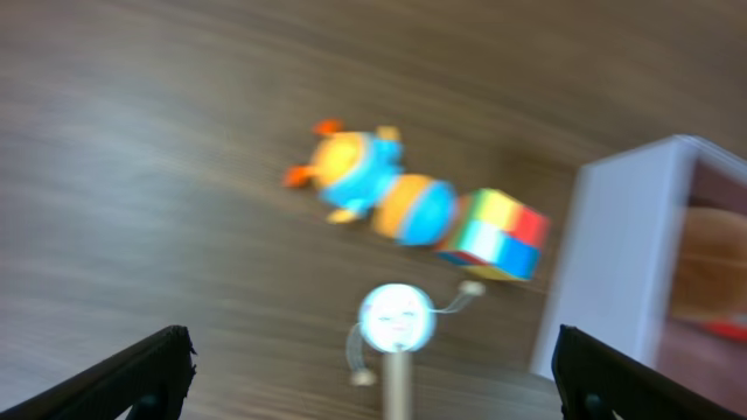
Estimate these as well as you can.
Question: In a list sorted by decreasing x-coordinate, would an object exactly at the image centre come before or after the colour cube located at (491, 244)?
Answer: after

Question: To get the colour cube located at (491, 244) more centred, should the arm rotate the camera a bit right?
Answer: yes

